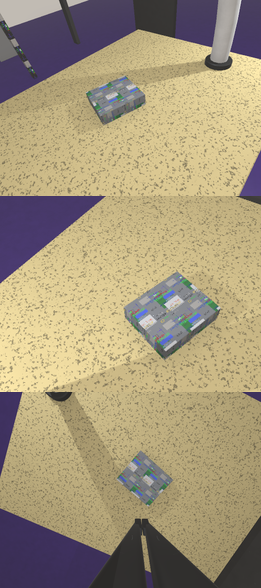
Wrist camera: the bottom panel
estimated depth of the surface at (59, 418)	17.1 in.
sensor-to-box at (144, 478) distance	16.7 in.
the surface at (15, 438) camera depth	17.8 in.
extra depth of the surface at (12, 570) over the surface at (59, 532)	37.9 in.
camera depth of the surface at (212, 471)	17.9 in.
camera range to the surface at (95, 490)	18.8 in.
